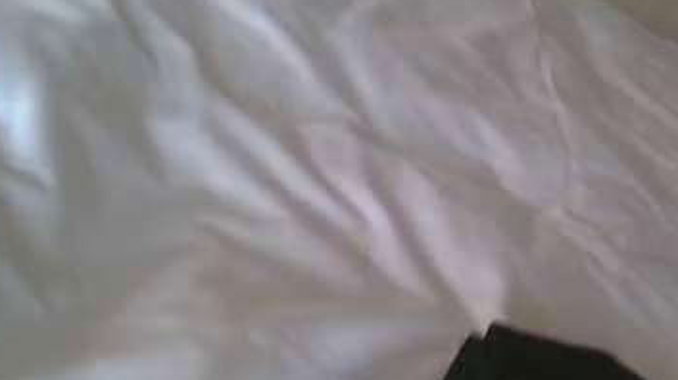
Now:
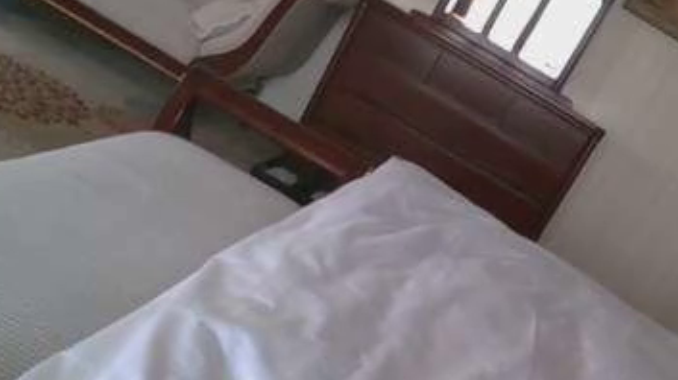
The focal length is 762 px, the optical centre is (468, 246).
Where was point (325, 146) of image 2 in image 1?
out of view
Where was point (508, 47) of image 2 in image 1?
out of view
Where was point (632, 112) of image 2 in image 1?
out of view
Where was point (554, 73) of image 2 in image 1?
out of view
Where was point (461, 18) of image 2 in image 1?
out of view
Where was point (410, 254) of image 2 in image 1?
out of view
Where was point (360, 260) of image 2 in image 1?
out of view
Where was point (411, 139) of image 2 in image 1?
out of view
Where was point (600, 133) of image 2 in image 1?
out of view
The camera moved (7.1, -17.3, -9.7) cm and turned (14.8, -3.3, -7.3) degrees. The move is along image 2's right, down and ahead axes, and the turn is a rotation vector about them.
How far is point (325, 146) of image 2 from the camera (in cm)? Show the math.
Match in image 1: out of view, so can't triangulate
Depth by eye ≈ 174.8 cm
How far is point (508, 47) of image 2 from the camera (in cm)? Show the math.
Match in image 1: out of view, so can't triangulate
Depth by eye ≈ 351.2 cm
